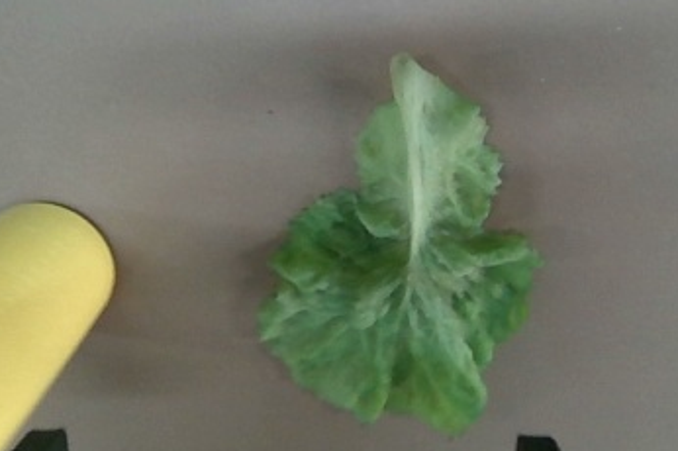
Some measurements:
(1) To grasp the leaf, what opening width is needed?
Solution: 110 millimeters
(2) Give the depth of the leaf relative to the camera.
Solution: 329 millimeters
